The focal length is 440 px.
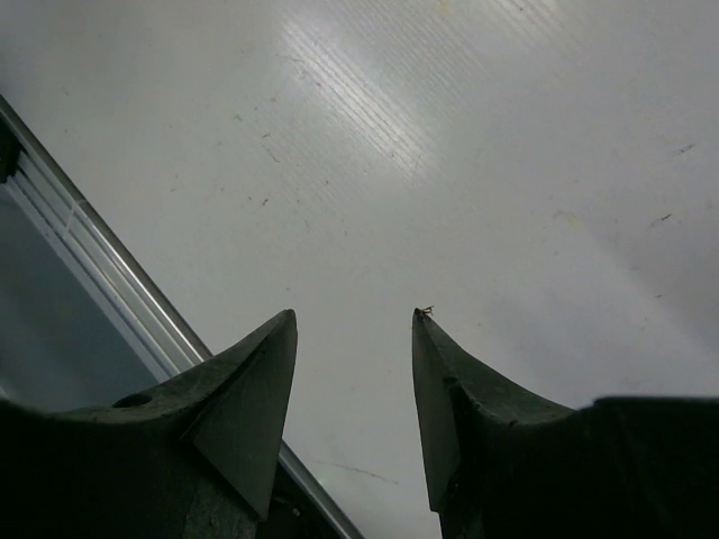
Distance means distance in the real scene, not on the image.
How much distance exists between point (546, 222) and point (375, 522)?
320mm

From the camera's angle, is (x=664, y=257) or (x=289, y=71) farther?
(x=289, y=71)

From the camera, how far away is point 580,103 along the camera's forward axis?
0.234 m

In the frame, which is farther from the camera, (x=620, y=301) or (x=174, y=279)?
(x=174, y=279)

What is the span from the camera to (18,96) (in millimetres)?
476

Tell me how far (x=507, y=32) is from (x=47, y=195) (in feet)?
1.710

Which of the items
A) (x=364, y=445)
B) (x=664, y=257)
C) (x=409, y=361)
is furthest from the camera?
(x=364, y=445)

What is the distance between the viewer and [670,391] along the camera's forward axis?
0.839 feet

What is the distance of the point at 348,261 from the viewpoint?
336 mm

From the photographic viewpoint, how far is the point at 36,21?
42.5 centimetres

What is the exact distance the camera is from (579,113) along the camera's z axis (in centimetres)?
23.6

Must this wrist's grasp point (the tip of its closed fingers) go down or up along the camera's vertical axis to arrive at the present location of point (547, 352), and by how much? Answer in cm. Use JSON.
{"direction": "down", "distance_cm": 3.6}

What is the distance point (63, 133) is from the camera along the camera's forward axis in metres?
0.459

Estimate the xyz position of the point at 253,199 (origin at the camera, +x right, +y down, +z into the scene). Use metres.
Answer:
(-0.094, -0.056, 0.362)

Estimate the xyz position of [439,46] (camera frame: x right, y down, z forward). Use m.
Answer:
(0.042, -0.130, 0.259)

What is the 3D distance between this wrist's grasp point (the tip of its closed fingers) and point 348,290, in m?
0.195

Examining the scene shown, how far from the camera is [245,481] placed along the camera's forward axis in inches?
3.58

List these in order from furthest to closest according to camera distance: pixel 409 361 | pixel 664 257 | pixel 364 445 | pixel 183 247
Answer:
pixel 183 247
pixel 364 445
pixel 409 361
pixel 664 257

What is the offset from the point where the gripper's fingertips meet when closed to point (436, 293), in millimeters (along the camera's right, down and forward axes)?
(53, 0, 160)

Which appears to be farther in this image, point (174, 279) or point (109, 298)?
point (109, 298)

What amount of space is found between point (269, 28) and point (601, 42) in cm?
21.4

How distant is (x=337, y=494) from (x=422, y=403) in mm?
358

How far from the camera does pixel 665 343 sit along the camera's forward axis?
24.9 cm

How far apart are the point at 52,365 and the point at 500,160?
2.236ft

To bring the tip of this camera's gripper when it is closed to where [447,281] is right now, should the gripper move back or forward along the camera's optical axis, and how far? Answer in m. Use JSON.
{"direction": "forward", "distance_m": 0.153}

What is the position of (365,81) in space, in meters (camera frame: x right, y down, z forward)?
(-0.002, -0.121, 0.287)
